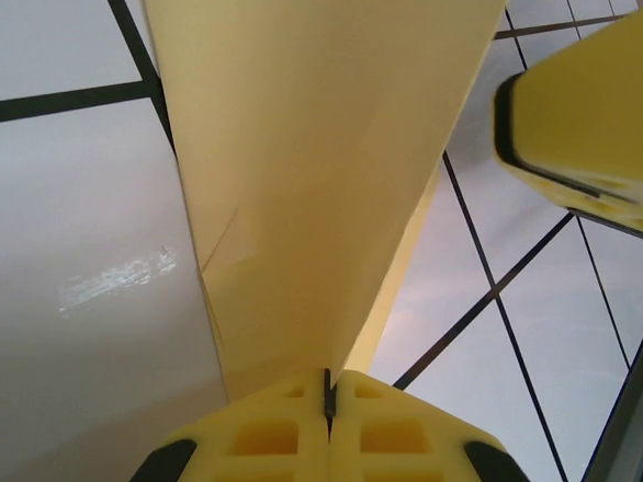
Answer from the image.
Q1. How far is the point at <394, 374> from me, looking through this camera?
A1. roughly 13.1 centimetres

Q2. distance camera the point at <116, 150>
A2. roughly 9.1 centimetres

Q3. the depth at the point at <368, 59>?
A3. roughly 12.2 centimetres

